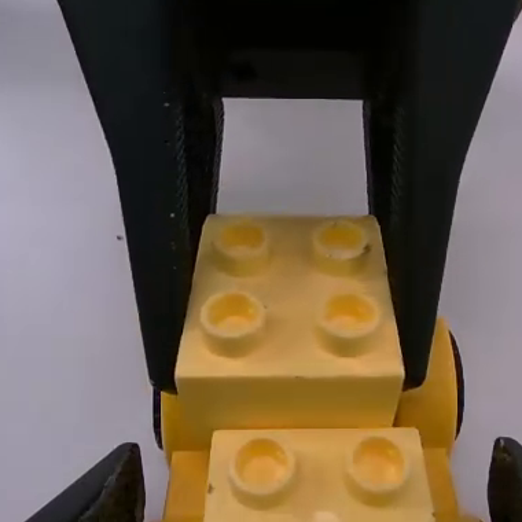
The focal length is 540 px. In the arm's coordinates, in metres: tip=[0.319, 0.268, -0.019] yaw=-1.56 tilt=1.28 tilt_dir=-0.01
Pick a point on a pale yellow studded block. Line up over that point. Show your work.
Pale yellow studded block: pixel (319, 513)
Going straight down, the gripper lands at: (320, 473)
Offset right in the image ~ -0.001 m
Offset up in the image ~ -0.016 m
Image right, in the arm's axes = (cos(yaw), sin(yaw)) = (cos(-1.56), sin(-1.56)) = (0.011, -1.000)
Image up, in the arm's axes = (-sin(yaw), cos(yaw)) = (1.000, 0.011)
Move = offset right * image right + offset up * image up = -0.001 * (0.011, -1.000) + (-0.016) * (1.000, 0.011) = (-0.016, 0.001) m
Target = tip + move = (0.319, 0.268) + (-0.016, 0.001) = (0.303, 0.269) m
Length of the move = sqrt((-0.016)**2 + 0.001**2) = 0.016 m
Lined up before the move (within 0.02 m)? 0.016 < 0.02, so yes
